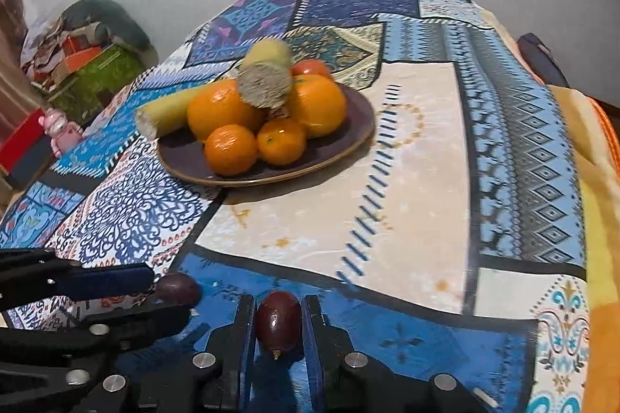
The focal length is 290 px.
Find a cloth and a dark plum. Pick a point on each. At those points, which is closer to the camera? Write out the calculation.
Cloth: at (416, 185), depth ≈ 16.8 cm
Dark plum: at (278, 317), depth ≈ 11.5 cm
Depths: 11.5 < 16.8
Closer to the camera: dark plum
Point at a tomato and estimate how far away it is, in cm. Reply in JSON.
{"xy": [310, 67], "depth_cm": 23.8}
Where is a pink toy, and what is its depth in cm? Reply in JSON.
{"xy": [59, 129], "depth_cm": 75.8}
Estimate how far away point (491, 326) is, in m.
0.107
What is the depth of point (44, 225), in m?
0.249
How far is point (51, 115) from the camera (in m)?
0.732
